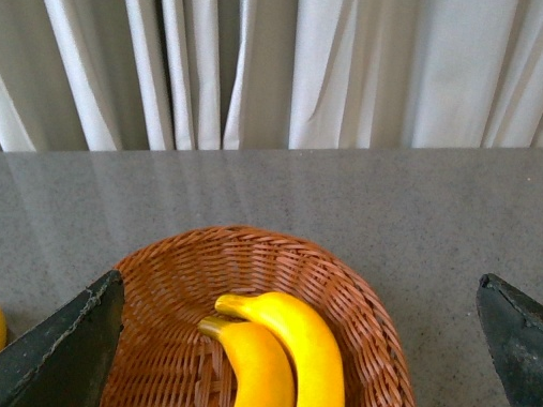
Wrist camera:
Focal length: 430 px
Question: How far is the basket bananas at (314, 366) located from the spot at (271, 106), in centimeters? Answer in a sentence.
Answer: A string stretched from the basket bananas at (314, 366) to the spot at (271, 106) would measure 41.9 centimeters.

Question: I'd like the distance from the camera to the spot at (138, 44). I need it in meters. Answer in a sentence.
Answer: The estimated depth of the spot at (138, 44) from the camera is 0.546 meters.

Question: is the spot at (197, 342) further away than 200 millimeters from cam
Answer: yes

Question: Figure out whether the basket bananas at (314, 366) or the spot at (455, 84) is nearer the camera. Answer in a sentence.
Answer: Comparing the spot at (455, 84) and the basket bananas at (314, 366), the smaller distance from the camera belongs to the basket bananas at (314, 366).

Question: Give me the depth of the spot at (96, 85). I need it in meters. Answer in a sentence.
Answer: From the viewpoint of this photo, the spot at (96, 85) is 0.588 meters away.

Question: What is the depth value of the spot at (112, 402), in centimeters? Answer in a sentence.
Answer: The spot at (112, 402) lies at roughly 30.8 centimeters from the camera.

